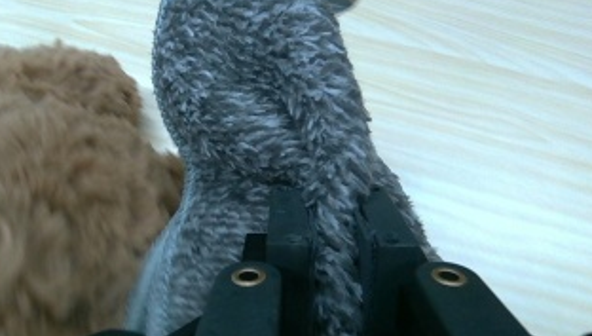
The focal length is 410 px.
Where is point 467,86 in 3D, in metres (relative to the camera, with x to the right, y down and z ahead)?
(0.112, -0.053, 0.273)

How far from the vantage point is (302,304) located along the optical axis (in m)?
0.078

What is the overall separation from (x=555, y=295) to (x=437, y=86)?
0.141 metres

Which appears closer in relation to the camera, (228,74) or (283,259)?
(283,259)

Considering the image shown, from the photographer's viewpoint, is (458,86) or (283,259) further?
(458,86)

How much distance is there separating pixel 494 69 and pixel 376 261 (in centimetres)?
25.0

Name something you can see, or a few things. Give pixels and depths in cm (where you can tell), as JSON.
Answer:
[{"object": "bear", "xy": [2, 221]}, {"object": "cloth", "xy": [268, 78], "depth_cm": 10.9}]

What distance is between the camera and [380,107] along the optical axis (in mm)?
265

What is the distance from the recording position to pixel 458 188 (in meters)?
0.235

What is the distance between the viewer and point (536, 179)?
0.238 metres

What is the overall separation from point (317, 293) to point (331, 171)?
1.07 inches

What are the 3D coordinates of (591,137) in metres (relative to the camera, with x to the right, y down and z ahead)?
(0.179, -0.018, 0.252)

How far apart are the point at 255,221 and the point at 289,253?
0.097 feet

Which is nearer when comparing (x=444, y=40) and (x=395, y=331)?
(x=395, y=331)

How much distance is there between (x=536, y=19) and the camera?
305mm

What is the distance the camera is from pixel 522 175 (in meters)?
0.239

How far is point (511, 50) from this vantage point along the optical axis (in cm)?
29.0

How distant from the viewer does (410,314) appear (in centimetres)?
7.3
